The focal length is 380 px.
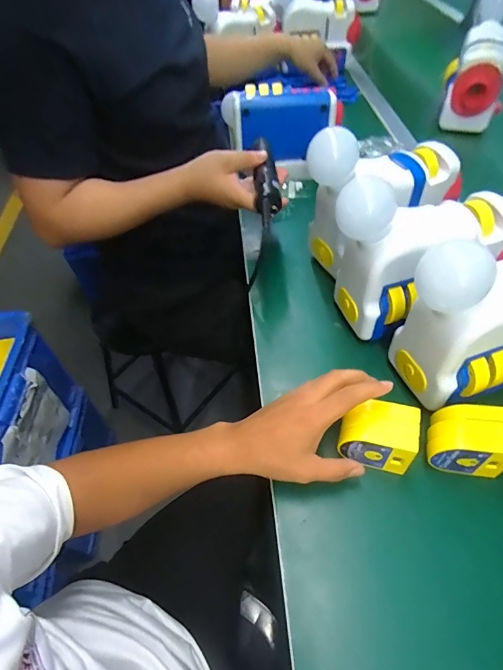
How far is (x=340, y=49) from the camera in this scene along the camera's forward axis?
3.559 ft

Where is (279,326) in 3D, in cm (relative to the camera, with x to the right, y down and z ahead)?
(4.2, -1.0, 56.9)

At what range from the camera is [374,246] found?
1.383 ft

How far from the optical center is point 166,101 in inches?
27.79

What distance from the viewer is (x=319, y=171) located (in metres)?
0.494

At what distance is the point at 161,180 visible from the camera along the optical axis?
23.08 inches

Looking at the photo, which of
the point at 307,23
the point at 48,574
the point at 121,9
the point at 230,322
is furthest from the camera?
the point at 307,23

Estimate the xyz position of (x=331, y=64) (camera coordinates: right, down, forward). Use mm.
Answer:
(189, -632, 974)

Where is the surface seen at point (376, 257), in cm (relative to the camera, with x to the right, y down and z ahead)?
(13.6, -8.1, 42.3)

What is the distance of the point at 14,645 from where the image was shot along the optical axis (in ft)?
0.681

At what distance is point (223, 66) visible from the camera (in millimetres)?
900

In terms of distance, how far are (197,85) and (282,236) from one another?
0.980 ft

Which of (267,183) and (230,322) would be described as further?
(230,322)

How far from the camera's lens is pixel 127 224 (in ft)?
2.062

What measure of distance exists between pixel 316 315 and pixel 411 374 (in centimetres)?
17.9

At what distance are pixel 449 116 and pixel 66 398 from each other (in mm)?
1073

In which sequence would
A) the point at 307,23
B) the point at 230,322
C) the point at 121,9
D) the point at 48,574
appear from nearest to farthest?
the point at 48,574, the point at 121,9, the point at 230,322, the point at 307,23

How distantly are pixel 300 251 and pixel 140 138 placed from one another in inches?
15.56

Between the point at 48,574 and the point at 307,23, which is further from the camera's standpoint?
the point at 307,23

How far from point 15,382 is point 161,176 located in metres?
0.477

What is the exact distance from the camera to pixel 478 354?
0.367m

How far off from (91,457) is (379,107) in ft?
3.863

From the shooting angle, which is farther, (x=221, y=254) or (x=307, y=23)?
(x=307, y=23)
